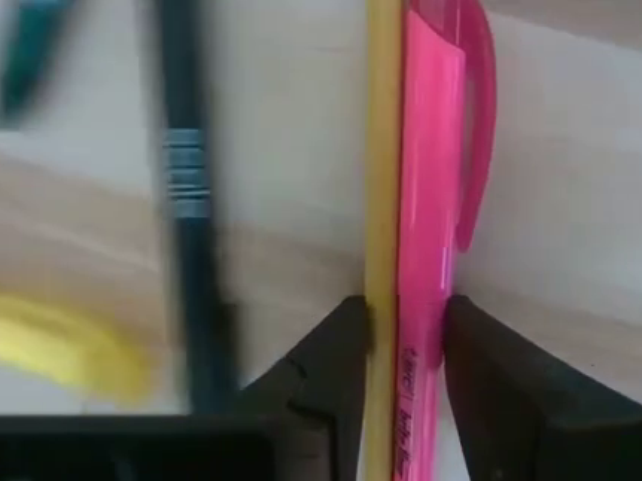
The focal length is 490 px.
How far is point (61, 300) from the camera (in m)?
0.118
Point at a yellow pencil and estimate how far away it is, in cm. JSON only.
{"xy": [383, 127], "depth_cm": 9.0}
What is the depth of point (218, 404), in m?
0.114
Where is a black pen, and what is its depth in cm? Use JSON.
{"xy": [191, 185], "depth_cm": 10.2}
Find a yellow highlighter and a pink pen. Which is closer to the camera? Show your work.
Yellow highlighter: at (12, 335), depth ≈ 11.4 cm
Pink pen: at (435, 140), depth ≈ 8.5 cm
Comparison: 8.5 < 11.4
Closer: pink pen
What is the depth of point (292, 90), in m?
0.099
